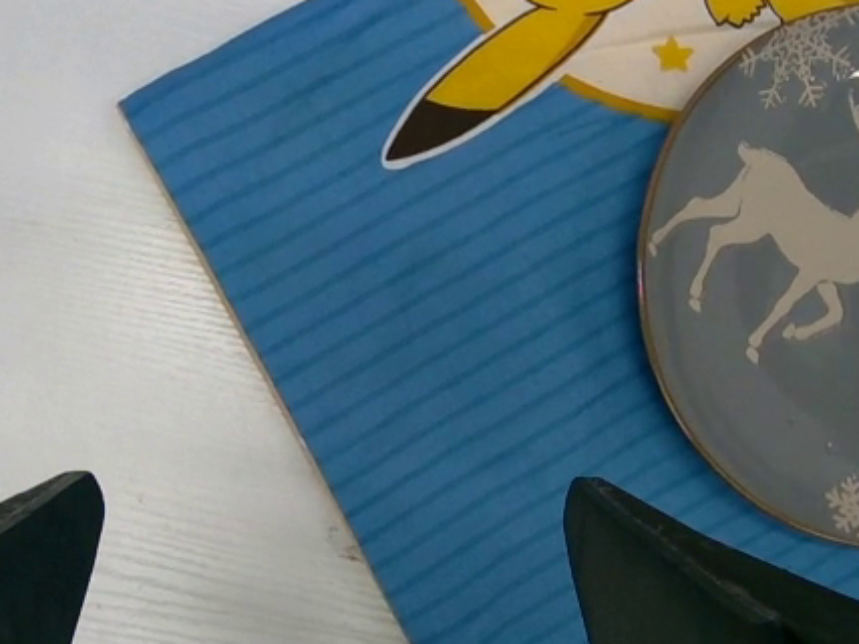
To move the plate at [827, 232] away from the middle of the image, do I slide it left or right?
right
A hand reaching in from which edge of the photo is more likely to knock the plate at [827, 232], right or left?
right
